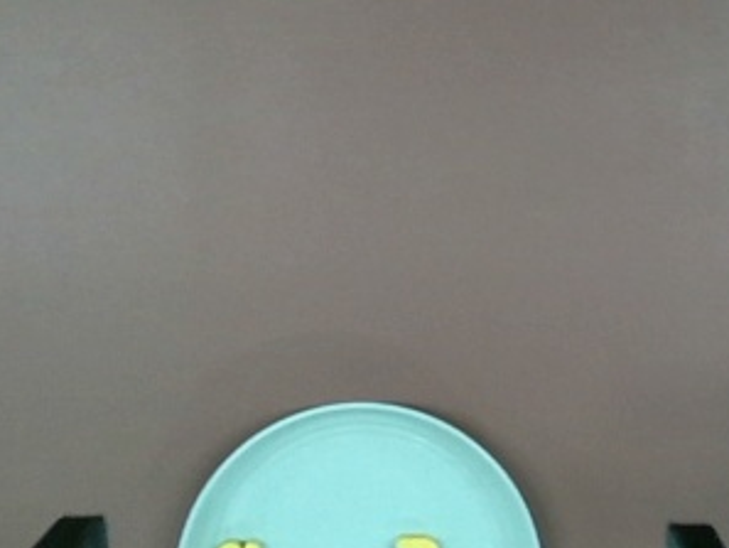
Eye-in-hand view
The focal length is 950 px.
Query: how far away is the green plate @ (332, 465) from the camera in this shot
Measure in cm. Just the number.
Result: 54.4
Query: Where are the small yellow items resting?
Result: On the plate
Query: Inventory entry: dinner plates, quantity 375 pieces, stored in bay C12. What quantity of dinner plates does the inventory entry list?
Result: 375 pieces
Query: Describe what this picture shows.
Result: A pale turquoise plate with small yellow items on it sits on a plain brownish-grey surface, partly cut off by the bottom edge, with dark gripper tips in the lower corners.
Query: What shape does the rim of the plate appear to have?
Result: The rim is rounded, like part of a circle.
